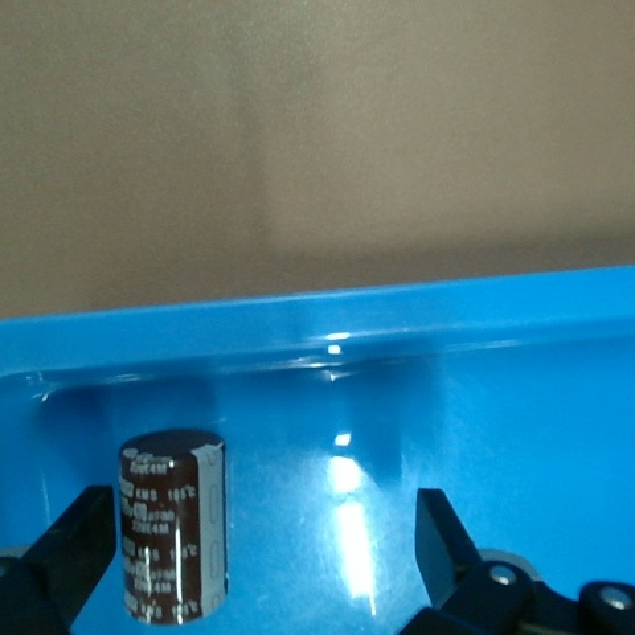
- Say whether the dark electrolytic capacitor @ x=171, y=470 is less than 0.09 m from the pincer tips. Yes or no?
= Yes.
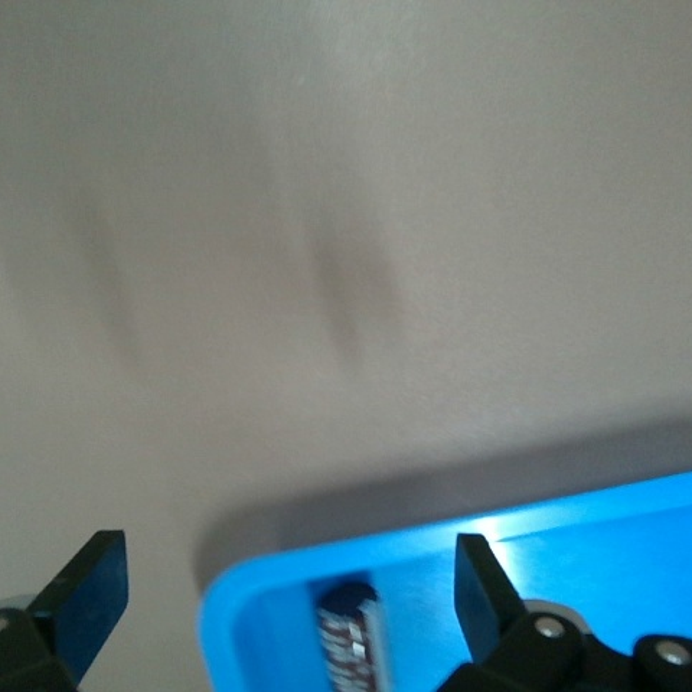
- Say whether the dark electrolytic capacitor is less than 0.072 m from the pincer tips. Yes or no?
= No.
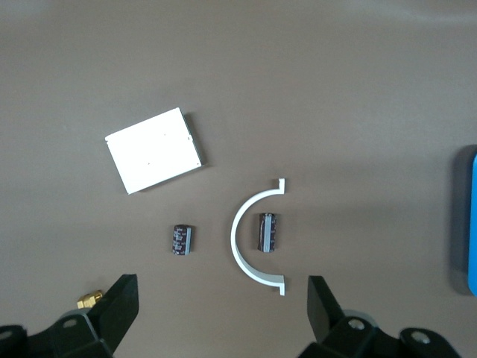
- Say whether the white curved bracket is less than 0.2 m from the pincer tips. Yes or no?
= No.
